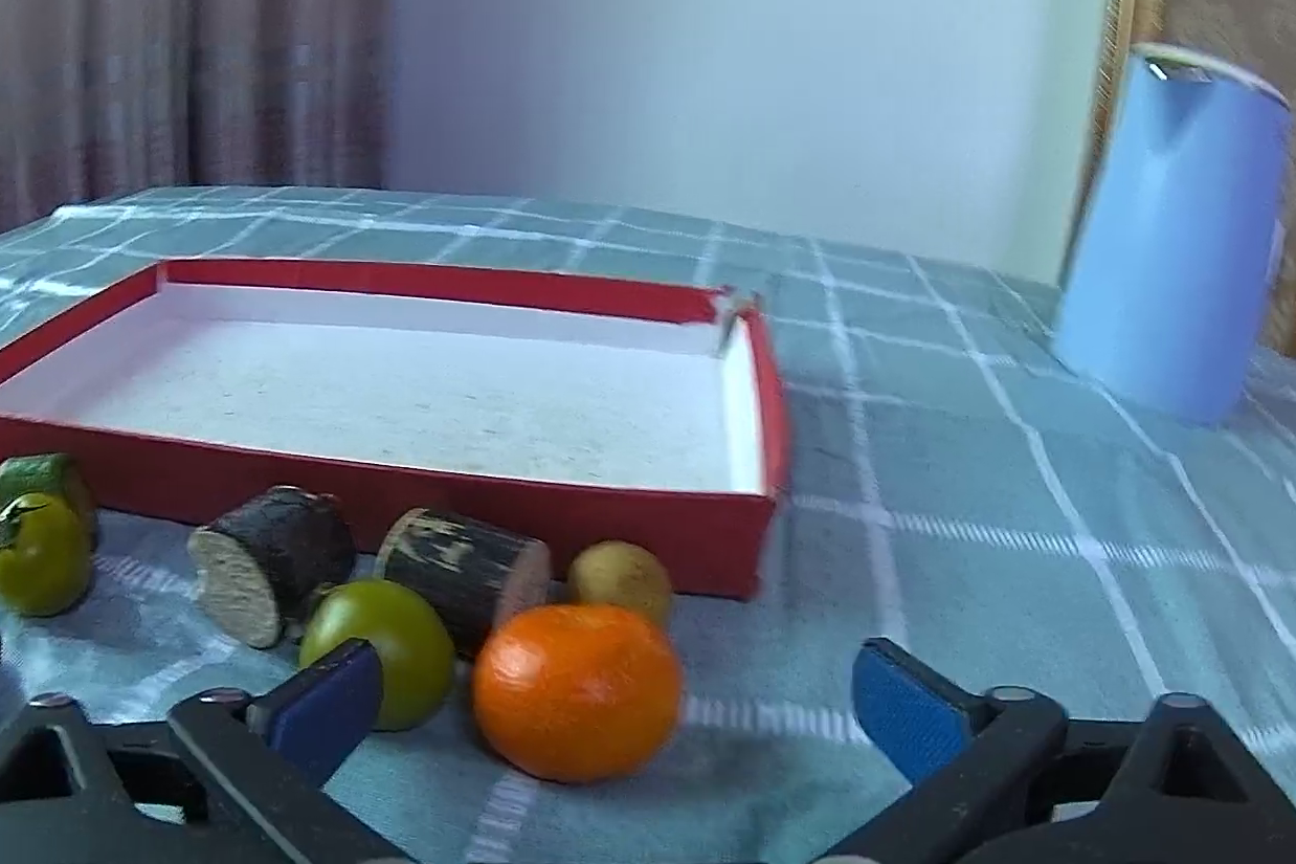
<question>In a left-right mirrored copy of this photo, which side shows the blue kettle near column 1181, row 237, right or left?</question>
<answer>left</answer>
<question>Taking min over x of the image's centre point and the blue kettle near column 1181, row 237, which would be picked, the centre or the object?</question>
<answer>the centre</answer>
<question>Would `dist(the tangerine near column 576, row 686) > dist(the blue kettle near column 1181, row 237)` evaluate to true, with dist measured from the camera?</question>
<answer>no</answer>
